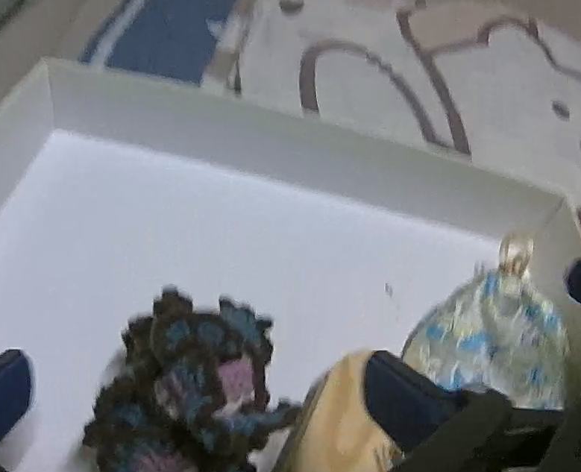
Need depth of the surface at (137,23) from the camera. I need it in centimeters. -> 41.8 centimeters
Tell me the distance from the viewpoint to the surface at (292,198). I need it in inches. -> 12.3 inches
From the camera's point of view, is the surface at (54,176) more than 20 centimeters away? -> yes
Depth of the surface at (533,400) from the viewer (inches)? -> 8.9 inches
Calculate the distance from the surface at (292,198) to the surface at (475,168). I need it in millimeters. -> 105 millimeters
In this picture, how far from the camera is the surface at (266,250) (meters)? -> 0.287 meters
